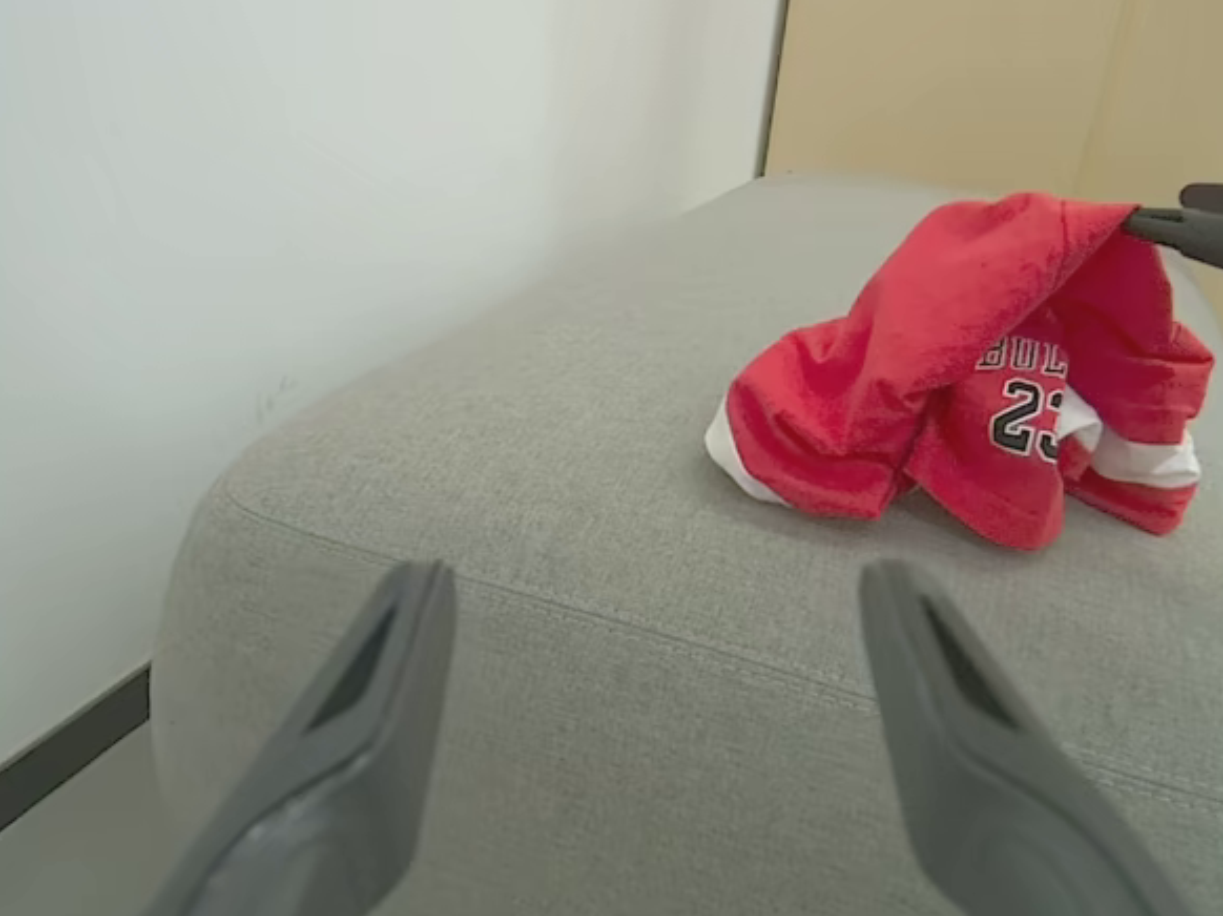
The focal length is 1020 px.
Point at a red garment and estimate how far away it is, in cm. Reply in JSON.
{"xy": [1001, 377], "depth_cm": 37.8}
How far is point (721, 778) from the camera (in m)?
0.380
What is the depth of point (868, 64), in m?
1.847
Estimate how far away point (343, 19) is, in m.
0.826
